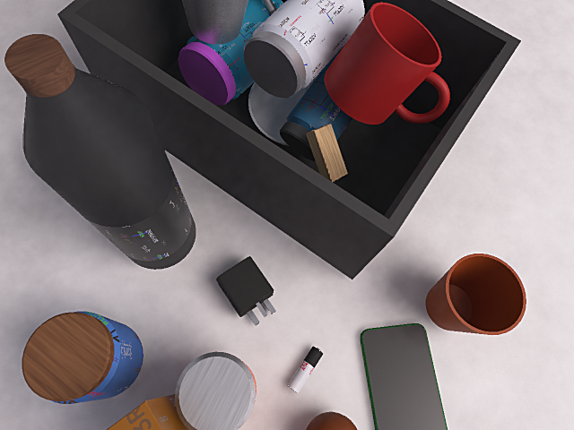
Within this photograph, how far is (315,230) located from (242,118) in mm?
211

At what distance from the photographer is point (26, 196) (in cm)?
52.8

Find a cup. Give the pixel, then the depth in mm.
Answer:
[477,296], 499 mm

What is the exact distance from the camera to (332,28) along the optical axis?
44.3cm

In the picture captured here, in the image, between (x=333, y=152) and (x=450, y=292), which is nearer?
(x=333, y=152)

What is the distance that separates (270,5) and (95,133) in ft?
1.106

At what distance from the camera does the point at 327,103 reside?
1.590ft

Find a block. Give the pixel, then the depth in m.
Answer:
(326, 152), 0.466 m

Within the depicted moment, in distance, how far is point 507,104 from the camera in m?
0.620

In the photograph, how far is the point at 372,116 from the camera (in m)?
0.439

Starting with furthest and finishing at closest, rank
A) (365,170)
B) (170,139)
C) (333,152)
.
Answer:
(365,170) → (170,139) → (333,152)

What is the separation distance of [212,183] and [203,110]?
17.0 cm

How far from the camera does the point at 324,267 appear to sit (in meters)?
0.520

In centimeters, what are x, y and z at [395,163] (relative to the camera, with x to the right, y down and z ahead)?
(14.4, -6.8, 57.2)

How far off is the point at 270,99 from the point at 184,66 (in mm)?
122

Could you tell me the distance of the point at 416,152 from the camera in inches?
22.83

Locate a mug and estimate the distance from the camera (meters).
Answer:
[383, 71], 0.395 meters

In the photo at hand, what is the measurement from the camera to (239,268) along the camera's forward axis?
478 mm

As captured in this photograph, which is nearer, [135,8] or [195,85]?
[135,8]

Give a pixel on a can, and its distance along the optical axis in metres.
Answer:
(215, 392), 0.353 metres

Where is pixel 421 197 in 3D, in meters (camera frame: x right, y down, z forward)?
(0.175, -0.022, 0.561)
